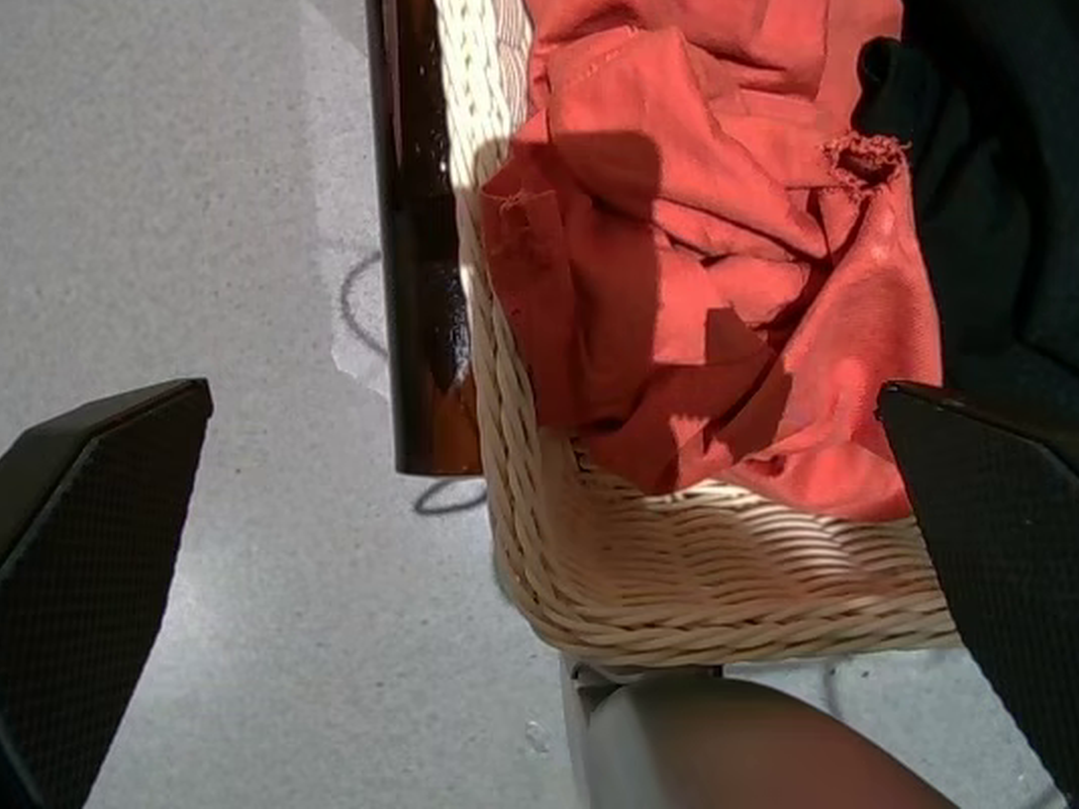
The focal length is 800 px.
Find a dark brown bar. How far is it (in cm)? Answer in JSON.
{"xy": [435, 429], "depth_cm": 27.2}
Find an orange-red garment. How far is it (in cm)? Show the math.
Position in the image: (706, 261)
Opposite edges: (492, 178), (908, 178)
Span in pixels = 908 - 492 = 416 px
Actual span ≈ 11.7 cm
Distance from the camera = focal length · actual span / span in pixels = 800 · 11.7 / 416 = 22.5 cm
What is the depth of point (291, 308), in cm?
59.8
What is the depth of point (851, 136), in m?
0.237
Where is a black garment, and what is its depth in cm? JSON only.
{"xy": [997, 85], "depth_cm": 22.3}
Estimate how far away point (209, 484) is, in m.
0.637
